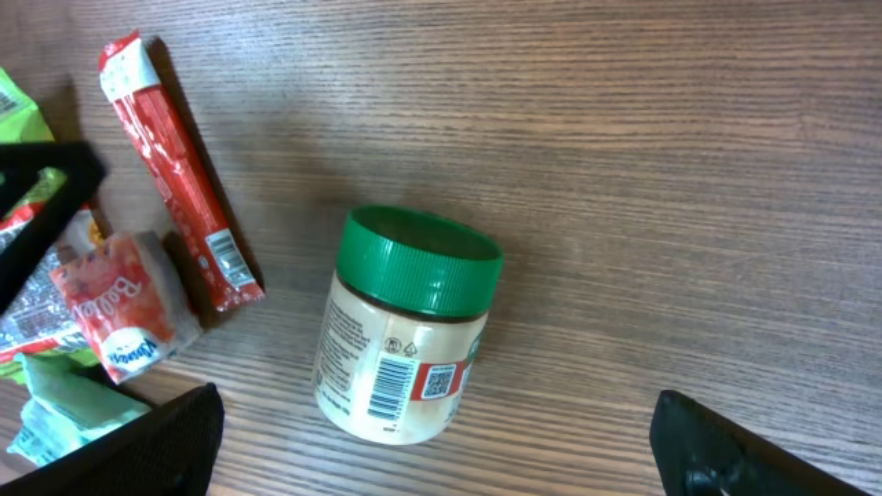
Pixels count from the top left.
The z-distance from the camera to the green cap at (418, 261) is 15 cm.
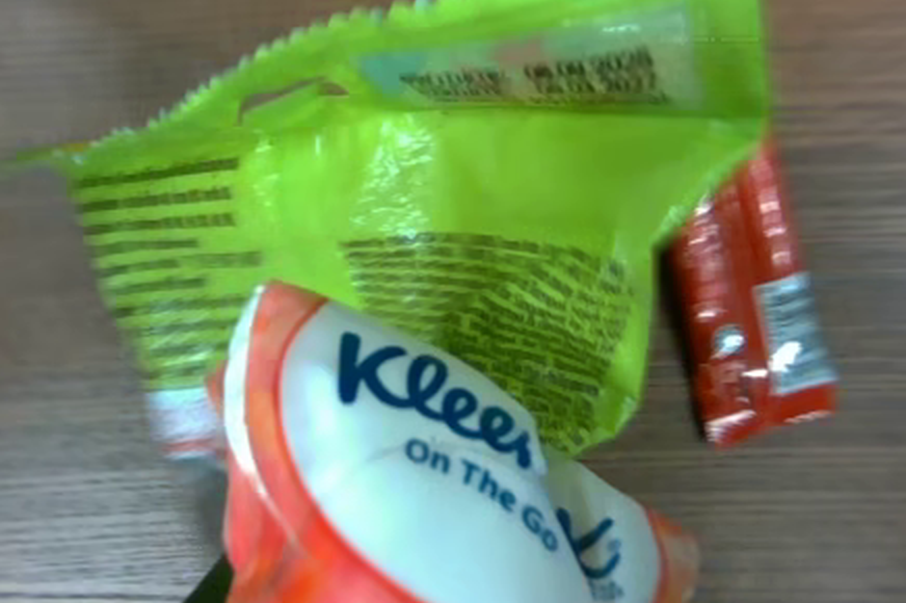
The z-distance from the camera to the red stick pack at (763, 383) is 17 cm.
